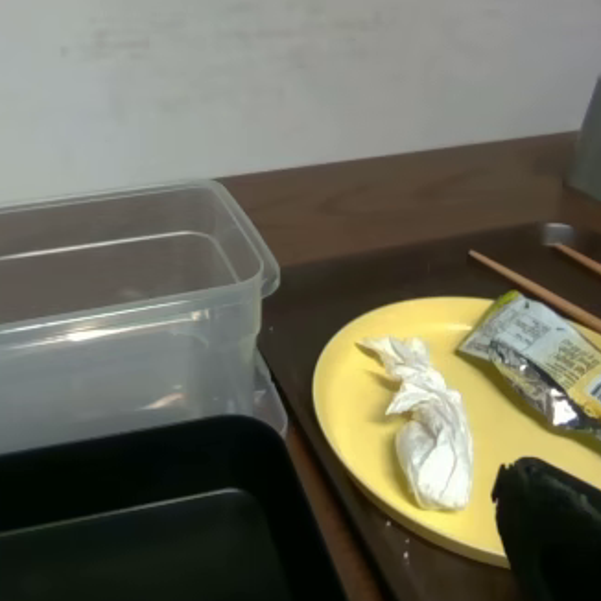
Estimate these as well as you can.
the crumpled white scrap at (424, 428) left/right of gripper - Right
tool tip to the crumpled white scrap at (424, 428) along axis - 15 cm
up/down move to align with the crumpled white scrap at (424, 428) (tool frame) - Down by 12 cm
